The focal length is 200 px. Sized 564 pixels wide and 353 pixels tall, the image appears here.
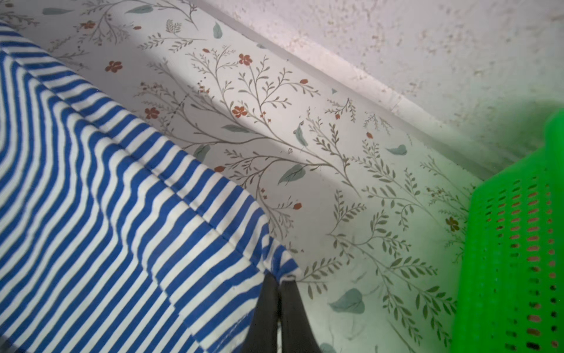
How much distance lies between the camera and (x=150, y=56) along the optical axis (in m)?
0.236

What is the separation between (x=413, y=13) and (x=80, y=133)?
315 millimetres

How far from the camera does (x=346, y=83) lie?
29.0 centimetres

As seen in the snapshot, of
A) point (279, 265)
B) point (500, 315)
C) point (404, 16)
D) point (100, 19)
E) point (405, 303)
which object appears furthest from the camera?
point (100, 19)

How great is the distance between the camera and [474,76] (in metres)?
0.218

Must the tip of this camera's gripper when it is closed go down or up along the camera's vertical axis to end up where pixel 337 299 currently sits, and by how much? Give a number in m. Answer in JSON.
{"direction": "down", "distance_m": 0.052}

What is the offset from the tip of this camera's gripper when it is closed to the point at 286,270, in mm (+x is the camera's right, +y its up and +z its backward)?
(3, 0, -15)

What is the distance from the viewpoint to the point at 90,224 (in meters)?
0.141

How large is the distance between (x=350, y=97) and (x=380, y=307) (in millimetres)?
221

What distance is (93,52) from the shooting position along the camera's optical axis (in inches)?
8.87

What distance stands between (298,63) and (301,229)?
0.711ft

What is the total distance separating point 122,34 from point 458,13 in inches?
14.50

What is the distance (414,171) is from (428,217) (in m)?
0.051

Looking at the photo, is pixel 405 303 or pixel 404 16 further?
pixel 404 16

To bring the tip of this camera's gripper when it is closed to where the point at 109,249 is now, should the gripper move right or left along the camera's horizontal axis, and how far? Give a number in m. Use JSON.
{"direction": "left", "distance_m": 0.123}

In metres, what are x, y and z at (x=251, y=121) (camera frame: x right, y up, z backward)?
(-0.032, 0.055, -0.224)

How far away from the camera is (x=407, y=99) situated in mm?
272

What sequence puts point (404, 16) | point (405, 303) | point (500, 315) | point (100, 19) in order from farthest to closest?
1. point (100, 19)
2. point (404, 16)
3. point (405, 303)
4. point (500, 315)

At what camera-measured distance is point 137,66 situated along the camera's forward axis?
228 mm

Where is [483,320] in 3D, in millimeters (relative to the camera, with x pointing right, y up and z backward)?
(154, -104, -149)

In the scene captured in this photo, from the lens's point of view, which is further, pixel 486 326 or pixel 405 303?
pixel 405 303

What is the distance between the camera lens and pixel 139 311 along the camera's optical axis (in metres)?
0.139

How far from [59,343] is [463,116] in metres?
0.438

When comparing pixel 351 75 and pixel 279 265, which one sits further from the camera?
pixel 351 75

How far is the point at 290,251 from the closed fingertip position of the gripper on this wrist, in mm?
87

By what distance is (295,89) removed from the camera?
0.823 feet

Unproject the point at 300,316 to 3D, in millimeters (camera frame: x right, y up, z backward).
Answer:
(7, -45, -67)
